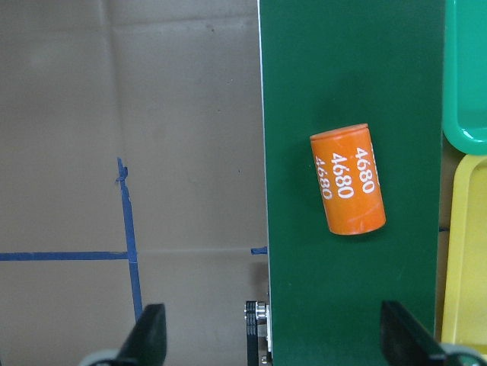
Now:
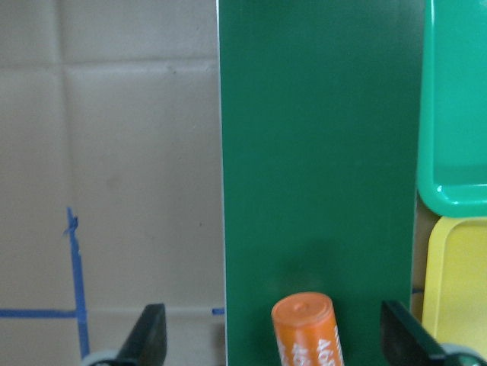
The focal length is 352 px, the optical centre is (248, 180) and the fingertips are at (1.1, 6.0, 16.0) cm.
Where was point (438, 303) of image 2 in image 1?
[463, 240]
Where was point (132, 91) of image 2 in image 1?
[174, 48]
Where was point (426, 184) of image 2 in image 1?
[451, 124]
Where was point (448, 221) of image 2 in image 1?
[472, 159]
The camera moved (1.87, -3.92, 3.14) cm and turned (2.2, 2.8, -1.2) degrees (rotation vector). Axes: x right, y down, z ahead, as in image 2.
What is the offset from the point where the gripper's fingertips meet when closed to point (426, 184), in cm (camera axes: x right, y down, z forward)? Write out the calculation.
Same point in image 1: (451, 124)
Lens distortion: small
With the camera's turn undone = (451, 124) rotated by (-2.2, -2.8, 1.2) degrees = (429, 143)
Shift in y = 143 - 184 = -41 px
Pixels from centre = 143 - 180 = -37 px
Depth = (focal length × move down - pixels from centre × move ahead) / shift = (352 × (-3.92) - (-37) × 3.14) / (-41) = (-1379.84 - (-116.18)) / (-41) = -1263.66 / (-41) = 30.8 cm
Right of the camera = (x - centre x) × depth / focal length = (426 - 248) × 30.8 / 352 = 15.6 cm
Down from the camera = (y - centre y) × depth / focal length = (184 - 180) × 30.8 / 352 = 0.4 cm
From the fingertips = (right, down, depth) - fingertips = (15.6, 0.4, 30.8) - (1.1, 6.0, 16.0) = (14.5, -5.6, 14.8) cm
Is that point where the fingertips would close? no
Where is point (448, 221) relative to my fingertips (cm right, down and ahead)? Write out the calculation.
Same point in image 1: (472, 159)
Lens distortion: small
With the camera's turn undone = (472, 159) rotated by (-2.2, -2.8, 1.2) degrees = (449, 177)
Shift in y = 177 - 221 = -44 px
Pixels from centre = 177 - 180 = -3 px
Depth = (focal length × move down - pixels from centre × move ahead) / shift = (352 × (-3.92) - (-3) × 3.14) / (-44) = (-1379.84 - (-9.42)) / (-44) = -1370.42 / (-44) = 31.1 cm
Right of the camera = (x - centre x) × depth / focal length = (448 - 248) × 31.1 / 352 = 17.7 cm
Down from the camera = (y - centre y) × depth / focal length = (221 - 180) × 31.1 / 352 = 3.6 cm
From the fingertips = (right, down, depth) - fingertips = (17.7, 3.6, 31.1) - (1.1, 6.0, 16.0) = (16.6, -2.4, 15.1) cm
Is that point where the fingertips would close? no
